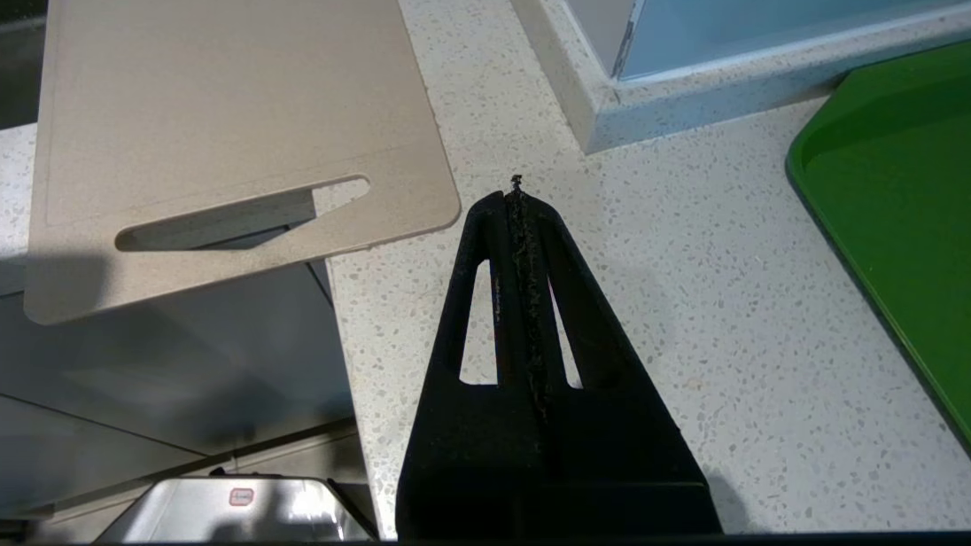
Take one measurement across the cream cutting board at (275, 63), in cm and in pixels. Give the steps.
True size ≈ 24.5 cm
Edge pixels: (37, 122), (406, 32)
Size in pixels = √((406 - 37)² + (122 - 32)²) = 380 px
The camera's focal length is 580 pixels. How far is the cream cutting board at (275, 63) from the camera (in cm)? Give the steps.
Distance = focal length × true size / size in pixels = 580 × 24.5 / 380 = 37.4 cm
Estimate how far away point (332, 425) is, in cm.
120.2
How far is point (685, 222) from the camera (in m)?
0.348
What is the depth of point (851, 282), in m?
0.331
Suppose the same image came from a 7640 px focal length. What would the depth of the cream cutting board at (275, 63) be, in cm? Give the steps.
Distance = focal length × true size / size in pixels = 7640 × 24.5 / 380 = 492.6 cm
